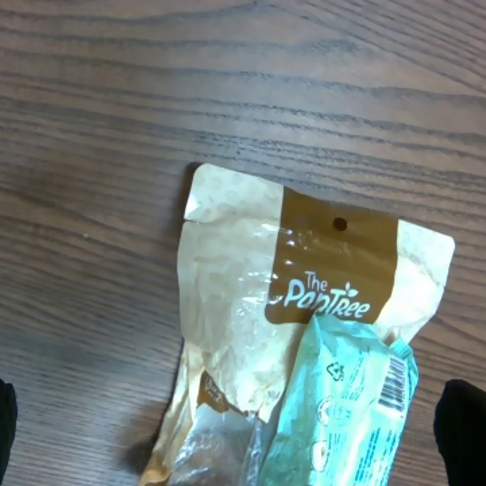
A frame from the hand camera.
Is the direct distance between the small teal pack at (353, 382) and the gripper's fingertips over 5.2 centimetres?
Options: No | Yes
Yes
Which way, up or down in the image, would the tan pouch have to slide to end up at the small teal pack?
Options: down | up
down
Tell me: which way should the gripper move sideways to avoid the tan pouch, left or right?
Options: left | right
left
If the gripper moves 20 centimetres straight forward, do its fingertips overshoot the position level with the tan pouch?
Options: Yes | No
Yes
